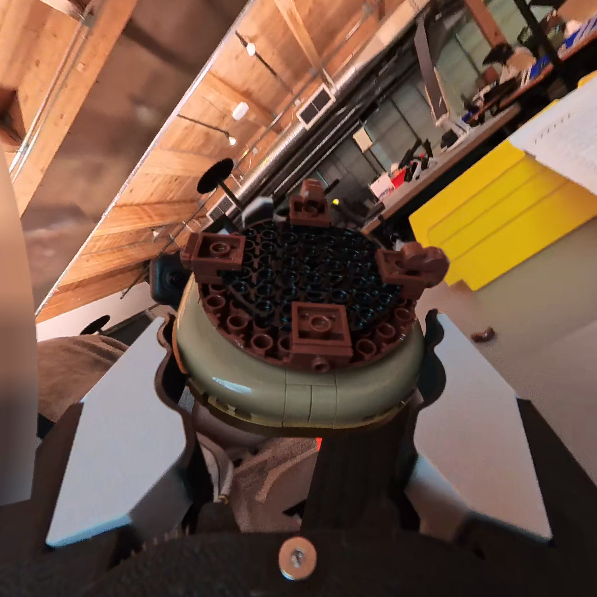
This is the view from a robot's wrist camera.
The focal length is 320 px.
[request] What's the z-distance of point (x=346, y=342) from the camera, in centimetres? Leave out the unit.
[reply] 9.3
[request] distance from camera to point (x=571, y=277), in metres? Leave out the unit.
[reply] 0.291
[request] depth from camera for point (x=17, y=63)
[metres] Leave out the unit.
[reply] 2.777
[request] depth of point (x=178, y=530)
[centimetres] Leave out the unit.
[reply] 22.4
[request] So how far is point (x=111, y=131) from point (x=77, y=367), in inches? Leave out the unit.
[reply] 145.0
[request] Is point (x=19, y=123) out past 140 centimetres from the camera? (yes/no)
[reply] Yes.
